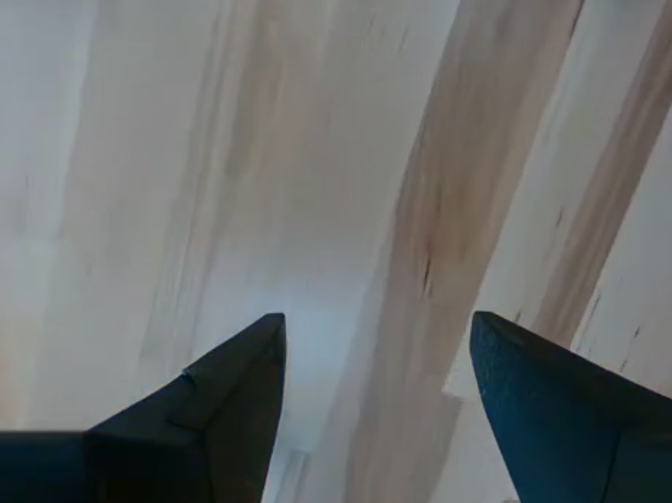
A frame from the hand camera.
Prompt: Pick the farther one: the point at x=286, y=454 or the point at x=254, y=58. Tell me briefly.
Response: Farther: the point at x=286, y=454

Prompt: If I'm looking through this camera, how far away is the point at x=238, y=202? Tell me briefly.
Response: Somewhere near 19.4 cm.

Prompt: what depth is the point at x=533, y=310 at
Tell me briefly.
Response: 19.3 cm from the camera.

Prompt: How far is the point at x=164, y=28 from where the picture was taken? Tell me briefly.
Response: It's 18.4 cm away.

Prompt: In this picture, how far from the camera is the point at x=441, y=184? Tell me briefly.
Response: Approximately 18.7 cm.

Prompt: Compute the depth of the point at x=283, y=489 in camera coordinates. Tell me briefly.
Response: It's about 21.8 cm away.

